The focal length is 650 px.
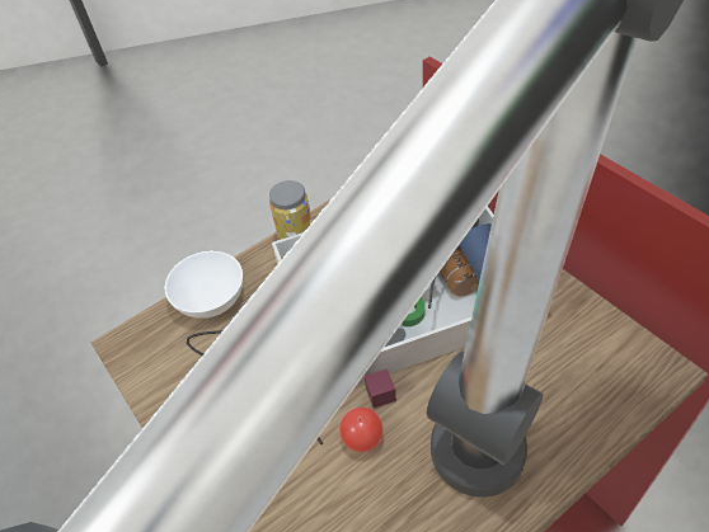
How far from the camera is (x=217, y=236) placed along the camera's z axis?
2454 millimetres

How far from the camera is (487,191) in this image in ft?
1.341

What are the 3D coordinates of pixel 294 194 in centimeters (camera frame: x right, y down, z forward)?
(-11.0, -12.8, 117.2)

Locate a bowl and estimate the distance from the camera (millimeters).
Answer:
[205,283], 1241 millimeters

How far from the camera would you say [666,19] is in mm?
500

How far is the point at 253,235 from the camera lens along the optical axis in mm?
2444

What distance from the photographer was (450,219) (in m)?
0.389

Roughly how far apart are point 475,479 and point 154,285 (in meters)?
1.674

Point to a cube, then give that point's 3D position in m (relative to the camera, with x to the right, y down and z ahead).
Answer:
(380,389), at (0.040, 0.195, 1.028)

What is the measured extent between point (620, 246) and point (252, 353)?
0.954 m

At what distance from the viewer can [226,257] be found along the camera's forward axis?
1218mm

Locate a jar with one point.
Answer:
(290, 208)

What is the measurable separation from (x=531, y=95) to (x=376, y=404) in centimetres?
71.4

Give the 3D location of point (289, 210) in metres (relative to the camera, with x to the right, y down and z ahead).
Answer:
(-0.119, -0.101, 1.170)

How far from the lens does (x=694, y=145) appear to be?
2.569 m

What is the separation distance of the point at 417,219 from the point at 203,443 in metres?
0.170

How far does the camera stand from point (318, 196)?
255.5cm
